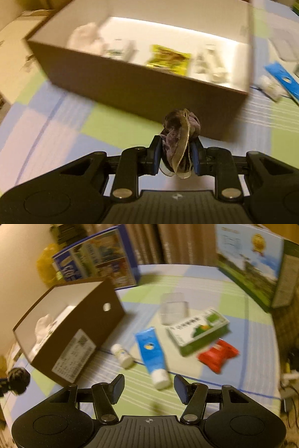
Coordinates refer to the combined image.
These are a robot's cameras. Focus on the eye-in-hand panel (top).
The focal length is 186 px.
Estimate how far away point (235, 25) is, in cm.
36.0
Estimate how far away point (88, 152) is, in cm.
23.8
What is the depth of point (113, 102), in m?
0.27
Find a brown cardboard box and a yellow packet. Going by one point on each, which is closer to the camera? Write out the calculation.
Brown cardboard box: pixel (142, 86), depth ≈ 20.8 cm
Yellow packet: pixel (169, 59), depth ≈ 32.9 cm
Comparison: 20.8 < 32.9
Closer: brown cardboard box
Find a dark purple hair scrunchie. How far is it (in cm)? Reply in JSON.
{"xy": [179, 133], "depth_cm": 13.0}
